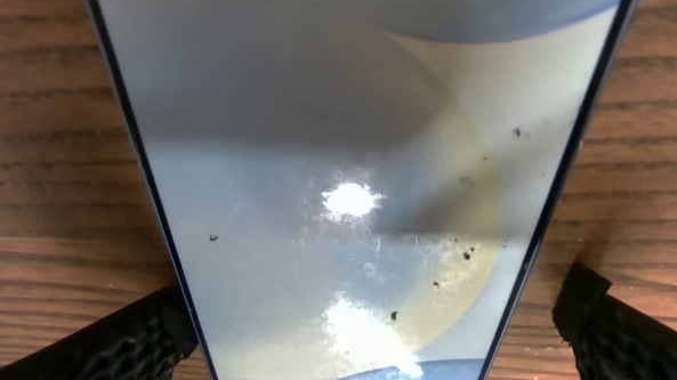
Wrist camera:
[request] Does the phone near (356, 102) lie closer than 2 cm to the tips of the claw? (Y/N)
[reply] N
